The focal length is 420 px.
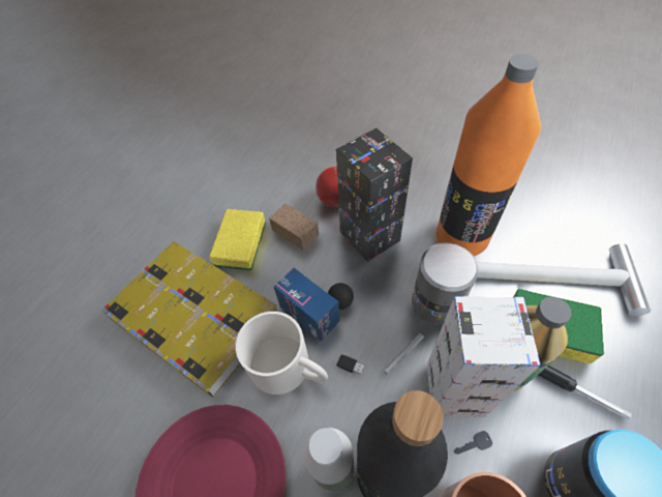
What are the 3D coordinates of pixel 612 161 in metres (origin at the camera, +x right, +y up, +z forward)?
(0.522, 0.162, 0.782)

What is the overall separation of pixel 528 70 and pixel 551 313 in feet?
0.825

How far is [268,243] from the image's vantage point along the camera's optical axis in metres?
0.713

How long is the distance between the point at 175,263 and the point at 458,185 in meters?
0.442

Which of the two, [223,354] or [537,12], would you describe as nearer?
[223,354]

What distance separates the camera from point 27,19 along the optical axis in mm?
1198

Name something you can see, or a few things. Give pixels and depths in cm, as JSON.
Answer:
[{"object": "box", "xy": [372, 192], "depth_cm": 54.7}, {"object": "bottle", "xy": [330, 459], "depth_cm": 37.9}, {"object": "can", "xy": [443, 281], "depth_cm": 53.2}, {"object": "book", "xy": [188, 315], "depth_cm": 61.2}]

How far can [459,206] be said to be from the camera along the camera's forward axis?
1.961 feet

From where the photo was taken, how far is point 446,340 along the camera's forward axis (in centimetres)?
45.8

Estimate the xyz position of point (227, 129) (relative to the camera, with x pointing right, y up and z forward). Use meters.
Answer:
(-0.218, 0.248, 0.884)

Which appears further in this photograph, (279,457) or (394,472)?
(279,457)

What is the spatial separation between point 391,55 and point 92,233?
0.760 metres

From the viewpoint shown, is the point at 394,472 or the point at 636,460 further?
the point at 636,460

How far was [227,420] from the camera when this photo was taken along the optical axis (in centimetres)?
54.3

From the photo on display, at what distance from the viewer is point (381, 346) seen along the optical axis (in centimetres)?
60.2

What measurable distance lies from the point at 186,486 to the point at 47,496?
0.173 metres

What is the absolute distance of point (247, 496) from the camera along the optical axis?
1.644 feet

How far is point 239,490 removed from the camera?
1.658ft
